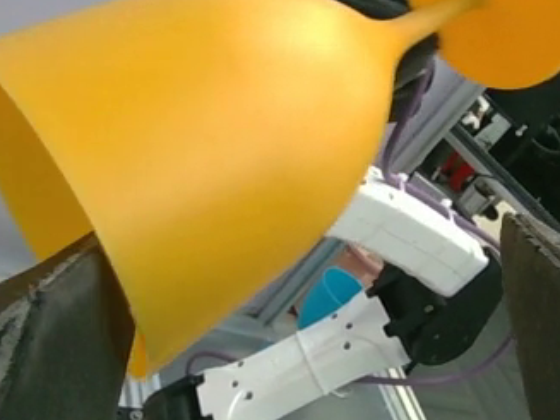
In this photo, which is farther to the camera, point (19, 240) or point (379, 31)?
point (19, 240)

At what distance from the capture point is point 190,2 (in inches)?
5.90

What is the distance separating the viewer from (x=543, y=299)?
0.389 ft

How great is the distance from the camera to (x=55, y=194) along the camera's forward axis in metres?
0.176

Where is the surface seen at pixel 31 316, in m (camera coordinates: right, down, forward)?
(-0.035, 0.015, 0.097)

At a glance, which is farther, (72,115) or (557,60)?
(557,60)

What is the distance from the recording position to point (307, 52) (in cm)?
15.1

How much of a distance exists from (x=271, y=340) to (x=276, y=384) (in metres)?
0.433

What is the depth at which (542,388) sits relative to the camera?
122 mm

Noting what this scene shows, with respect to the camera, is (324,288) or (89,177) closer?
(89,177)

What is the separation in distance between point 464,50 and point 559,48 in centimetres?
3.8

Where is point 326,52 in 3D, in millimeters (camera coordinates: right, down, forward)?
(11, -37, 155)

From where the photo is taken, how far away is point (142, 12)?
5.75 inches

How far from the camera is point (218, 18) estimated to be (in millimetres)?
147

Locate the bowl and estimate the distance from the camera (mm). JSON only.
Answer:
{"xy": [208, 160], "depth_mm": 133}

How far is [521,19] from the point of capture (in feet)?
0.699

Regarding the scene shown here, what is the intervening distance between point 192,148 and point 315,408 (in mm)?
926

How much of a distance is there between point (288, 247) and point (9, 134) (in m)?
0.077
